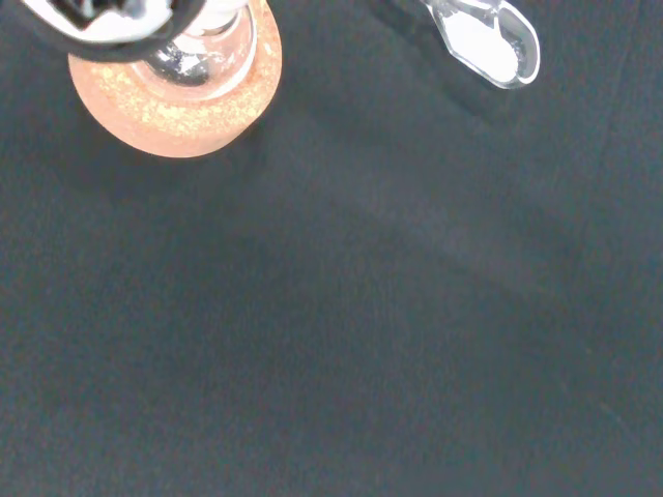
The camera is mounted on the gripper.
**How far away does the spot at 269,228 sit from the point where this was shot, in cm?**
It's roughly 27.9 centimetres from the lens.

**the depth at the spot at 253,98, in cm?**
The camera is 24.7 centimetres from the spot at 253,98.

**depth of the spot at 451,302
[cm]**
The spot at 451,302 sits about 31.9 centimetres away.

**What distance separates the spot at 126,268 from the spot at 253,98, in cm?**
Roughly 8.3 centimetres in a straight line.

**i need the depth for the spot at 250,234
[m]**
The spot at 250,234 sits about 0.275 metres away.

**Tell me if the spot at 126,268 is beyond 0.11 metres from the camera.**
yes

